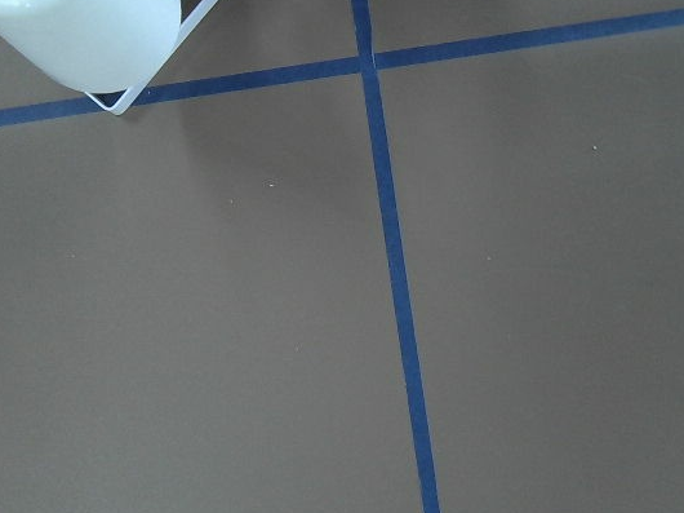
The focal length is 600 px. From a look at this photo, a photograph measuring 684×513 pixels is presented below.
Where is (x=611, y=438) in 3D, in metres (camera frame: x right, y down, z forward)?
(0.160, 0.108, 0.364)

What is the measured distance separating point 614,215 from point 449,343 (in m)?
0.123

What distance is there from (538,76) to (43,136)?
296 mm

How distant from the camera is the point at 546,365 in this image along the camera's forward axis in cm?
36.2

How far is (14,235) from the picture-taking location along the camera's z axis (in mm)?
355

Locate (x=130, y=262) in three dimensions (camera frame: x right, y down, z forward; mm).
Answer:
(-126, 4, 357)

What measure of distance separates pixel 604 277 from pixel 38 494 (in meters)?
0.365

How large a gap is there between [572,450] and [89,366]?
0.293m

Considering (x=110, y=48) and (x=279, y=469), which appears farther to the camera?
(x=279, y=469)

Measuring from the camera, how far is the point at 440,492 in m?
0.365

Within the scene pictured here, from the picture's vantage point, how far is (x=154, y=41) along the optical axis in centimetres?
25.5

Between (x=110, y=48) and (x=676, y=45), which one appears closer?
(x=110, y=48)

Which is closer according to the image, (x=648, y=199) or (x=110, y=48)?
(x=110, y=48)

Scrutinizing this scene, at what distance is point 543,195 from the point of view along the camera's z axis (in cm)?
35.7

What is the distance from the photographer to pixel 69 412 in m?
0.360

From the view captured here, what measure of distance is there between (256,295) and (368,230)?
0.077m

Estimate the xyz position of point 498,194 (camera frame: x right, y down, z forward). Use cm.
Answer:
(9.3, -3.7, 35.7)

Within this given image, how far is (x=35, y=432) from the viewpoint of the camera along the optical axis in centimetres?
36.1

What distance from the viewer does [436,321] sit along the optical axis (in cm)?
36.0

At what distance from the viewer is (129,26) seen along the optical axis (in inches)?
9.20

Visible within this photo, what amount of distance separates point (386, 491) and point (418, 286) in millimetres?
125
